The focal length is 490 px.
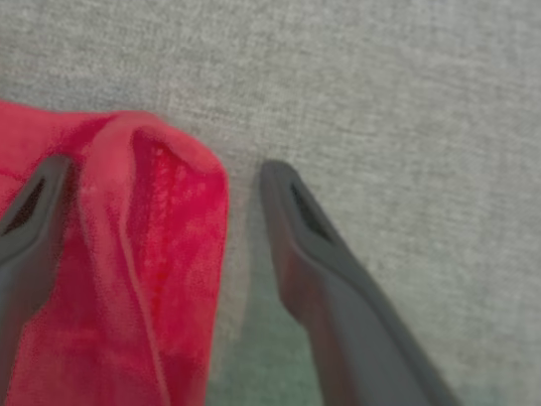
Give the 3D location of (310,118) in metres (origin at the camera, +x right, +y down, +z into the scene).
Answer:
(0.008, -0.018, 0.106)

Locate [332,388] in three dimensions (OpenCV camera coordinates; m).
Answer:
(0.009, 0.027, 0.077)

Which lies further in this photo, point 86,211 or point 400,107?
point 400,107

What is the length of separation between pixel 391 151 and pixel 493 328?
4.4 centimetres

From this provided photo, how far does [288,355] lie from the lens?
0.10 meters

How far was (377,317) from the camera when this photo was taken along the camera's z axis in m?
0.08

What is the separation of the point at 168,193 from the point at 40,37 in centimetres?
4.2

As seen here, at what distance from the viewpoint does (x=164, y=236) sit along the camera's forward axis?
96 millimetres

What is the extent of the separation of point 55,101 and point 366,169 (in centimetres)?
6.7

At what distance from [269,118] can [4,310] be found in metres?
0.06

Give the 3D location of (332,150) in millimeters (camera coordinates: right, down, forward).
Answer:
(13, -12, 108)

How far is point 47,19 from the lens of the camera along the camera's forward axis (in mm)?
90

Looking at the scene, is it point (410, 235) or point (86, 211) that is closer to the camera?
point (86, 211)

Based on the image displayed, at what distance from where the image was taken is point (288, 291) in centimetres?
9.0

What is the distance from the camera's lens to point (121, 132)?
92 mm

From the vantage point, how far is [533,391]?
0.12m

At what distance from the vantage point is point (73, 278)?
0.09m

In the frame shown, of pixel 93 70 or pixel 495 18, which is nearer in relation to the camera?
pixel 93 70

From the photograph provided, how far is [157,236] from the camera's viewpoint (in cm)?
9.6

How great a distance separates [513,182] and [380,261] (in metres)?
0.04

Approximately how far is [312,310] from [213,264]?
0.02 m
